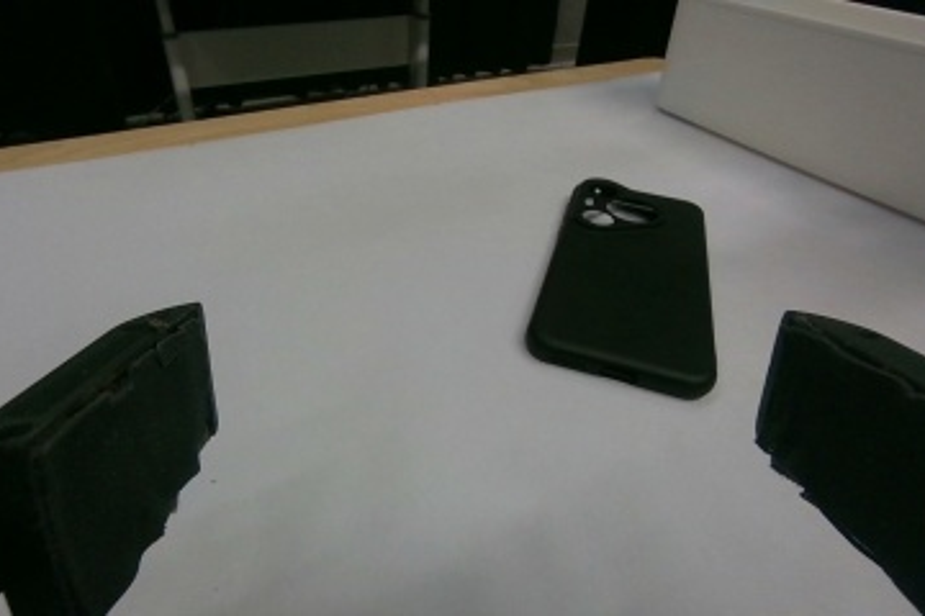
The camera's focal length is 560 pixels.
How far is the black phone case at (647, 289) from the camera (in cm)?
25.6
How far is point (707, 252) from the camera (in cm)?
30.8
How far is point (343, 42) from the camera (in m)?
1.691
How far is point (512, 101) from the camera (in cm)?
48.9
